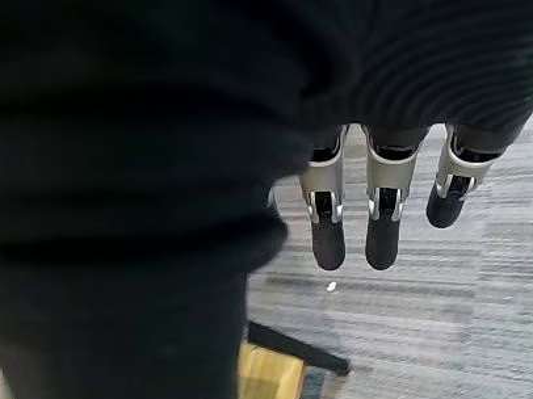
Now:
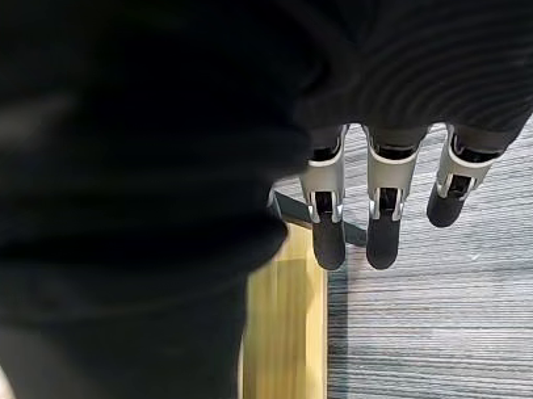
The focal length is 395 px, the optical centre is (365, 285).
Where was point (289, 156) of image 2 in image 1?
on the gripper
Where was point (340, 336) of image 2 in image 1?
out of view
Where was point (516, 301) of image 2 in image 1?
out of view
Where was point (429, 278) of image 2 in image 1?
out of view
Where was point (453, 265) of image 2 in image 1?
out of view
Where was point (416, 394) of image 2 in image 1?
out of view
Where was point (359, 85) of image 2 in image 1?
on the gripper
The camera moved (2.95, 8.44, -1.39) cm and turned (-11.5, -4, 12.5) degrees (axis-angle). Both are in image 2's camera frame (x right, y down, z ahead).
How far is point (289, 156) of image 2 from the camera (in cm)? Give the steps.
In image 1: it moves with the camera, so can't triangulate
Estimated depth: about 5.5 cm
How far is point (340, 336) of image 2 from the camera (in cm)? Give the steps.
In image 1: out of view, so can't triangulate
Estimated depth: about 69.4 cm
